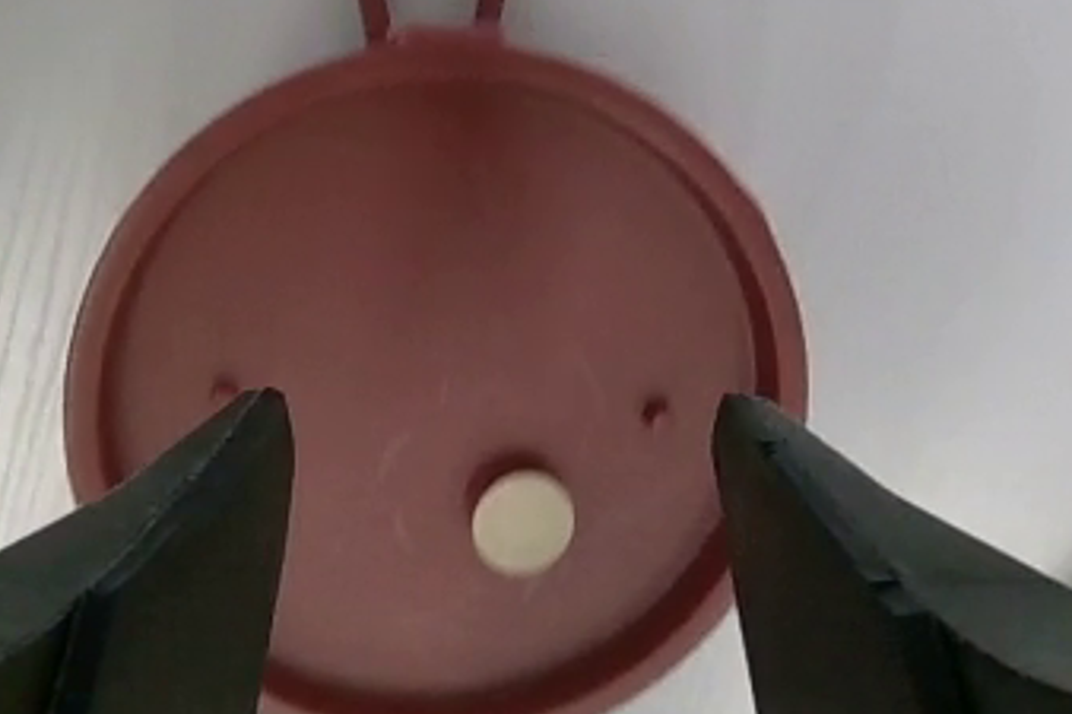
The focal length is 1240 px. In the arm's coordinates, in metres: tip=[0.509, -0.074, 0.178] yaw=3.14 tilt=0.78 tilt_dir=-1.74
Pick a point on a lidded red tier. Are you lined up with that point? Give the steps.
Lidded red tier: pixel (426, 245)
Going straight down, the gripper lands at: (434, 313)
Error right in the picture ≈ -0.001 m
Error up in the picture ≈ 0.014 m
Picture right, in the arm's axes = (cos(yaw), sin(yaw)) = (cos(3.14), sin(3.14)) = (-1.000, 0.002)
Picture up, in the arm's axes = (-sin(yaw), cos(yaw)) = (-0.002, -1.000)
Move = error right · picture right + error up · picture up = -0.001 · (-1.000, 0.002) + 0.014 · (-0.002, -1.000) = (0.001, -0.014) m
Target = tip + move = (0.509, -0.074) + (0.001, -0.014) = (0.510, -0.088) m
Distance to move = √(0.001² + (-0.014)²) = 0.014 m
Lined up (within 0.02 m)? 0.014 < 0.02, so yes
